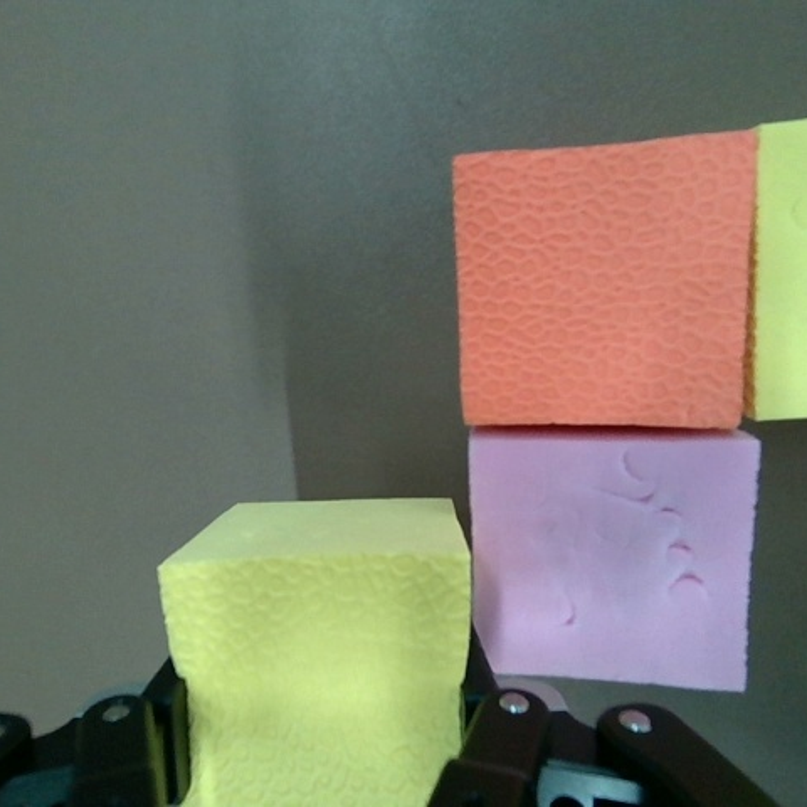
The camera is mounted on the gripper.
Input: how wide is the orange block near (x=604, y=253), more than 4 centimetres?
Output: yes
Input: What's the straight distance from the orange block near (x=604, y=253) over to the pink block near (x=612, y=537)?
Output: roughly 6.4 centimetres
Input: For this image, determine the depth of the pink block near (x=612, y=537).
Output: roughly 15.0 centimetres
